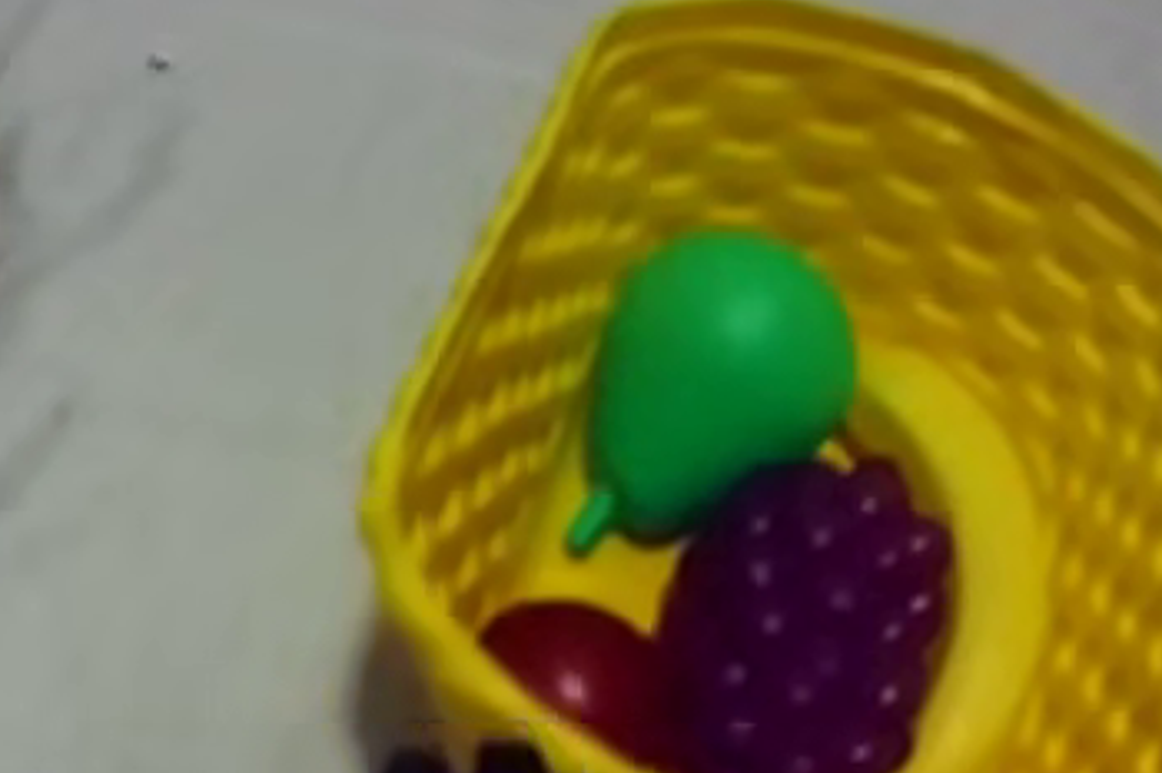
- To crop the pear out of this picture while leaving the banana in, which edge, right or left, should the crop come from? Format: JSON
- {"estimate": "left"}
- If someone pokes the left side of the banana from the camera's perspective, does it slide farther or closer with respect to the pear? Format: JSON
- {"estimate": "farther"}
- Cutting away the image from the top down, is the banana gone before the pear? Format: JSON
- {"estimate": "no"}
